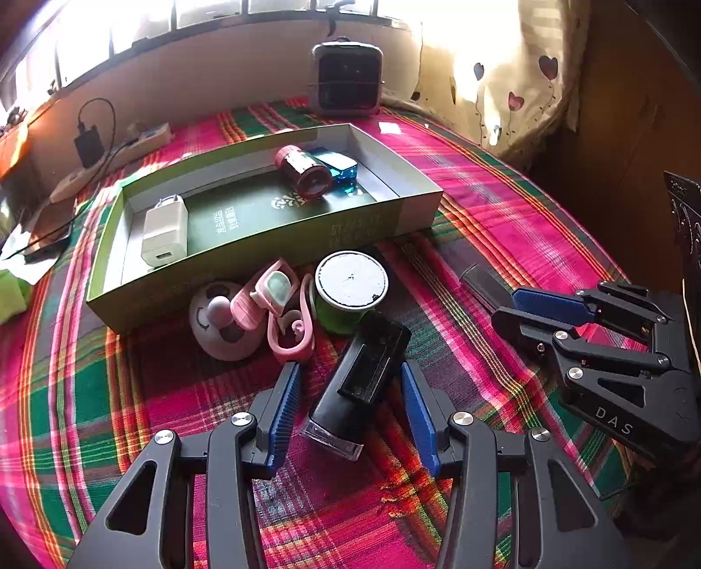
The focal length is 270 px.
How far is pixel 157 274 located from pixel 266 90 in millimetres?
521

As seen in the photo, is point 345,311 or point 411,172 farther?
point 411,172

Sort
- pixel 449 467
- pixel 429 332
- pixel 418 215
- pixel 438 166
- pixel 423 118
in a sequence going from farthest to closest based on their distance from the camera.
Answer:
pixel 423 118 → pixel 438 166 → pixel 418 215 → pixel 429 332 → pixel 449 467

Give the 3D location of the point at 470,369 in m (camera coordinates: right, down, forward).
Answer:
(0.066, 0.039, 0.134)

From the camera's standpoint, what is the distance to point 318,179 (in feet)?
0.648

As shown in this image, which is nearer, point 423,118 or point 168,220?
point 168,220

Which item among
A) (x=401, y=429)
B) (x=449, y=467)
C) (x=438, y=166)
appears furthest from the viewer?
(x=438, y=166)

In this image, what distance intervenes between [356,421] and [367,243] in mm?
120

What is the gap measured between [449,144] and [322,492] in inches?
16.66

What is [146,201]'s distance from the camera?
19.4cm

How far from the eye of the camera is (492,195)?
0.251m

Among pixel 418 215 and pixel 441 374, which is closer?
pixel 441 374

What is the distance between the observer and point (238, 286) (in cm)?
13.8

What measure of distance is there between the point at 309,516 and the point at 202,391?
80 millimetres

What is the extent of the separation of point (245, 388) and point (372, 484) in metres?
0.075

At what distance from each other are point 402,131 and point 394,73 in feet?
1.023

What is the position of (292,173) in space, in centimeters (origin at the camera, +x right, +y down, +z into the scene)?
(-4.5, -9.9, 19.4)

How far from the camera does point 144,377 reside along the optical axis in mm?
115

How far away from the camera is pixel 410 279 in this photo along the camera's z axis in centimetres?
16.9

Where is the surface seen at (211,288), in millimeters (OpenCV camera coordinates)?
(-73, -5, 130)

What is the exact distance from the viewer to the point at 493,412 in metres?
0.118

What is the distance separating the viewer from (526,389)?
126mm

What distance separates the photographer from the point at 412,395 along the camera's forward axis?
3.81 inches
